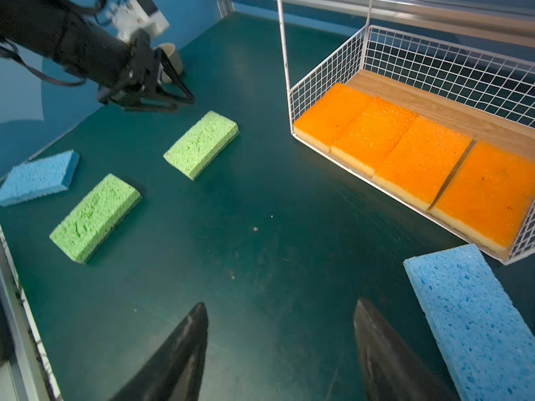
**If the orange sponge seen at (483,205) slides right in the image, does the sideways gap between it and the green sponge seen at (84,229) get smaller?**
no

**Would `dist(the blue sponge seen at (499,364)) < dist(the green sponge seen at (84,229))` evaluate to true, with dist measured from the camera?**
yes

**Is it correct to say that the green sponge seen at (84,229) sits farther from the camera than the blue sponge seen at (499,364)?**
yes

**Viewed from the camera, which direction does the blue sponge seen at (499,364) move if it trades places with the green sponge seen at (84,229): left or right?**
left

